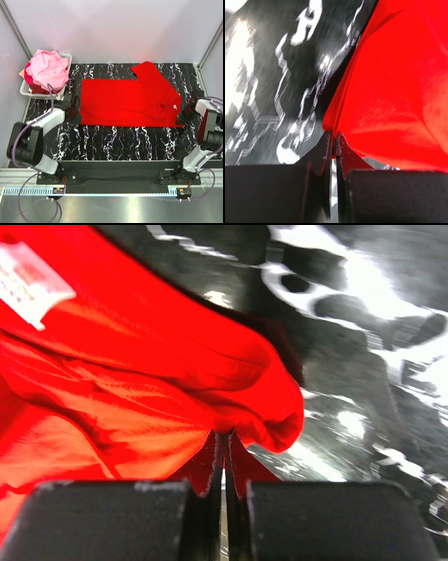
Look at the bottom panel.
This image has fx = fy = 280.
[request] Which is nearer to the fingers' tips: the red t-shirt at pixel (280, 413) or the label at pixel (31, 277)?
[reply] The red t-shirt.
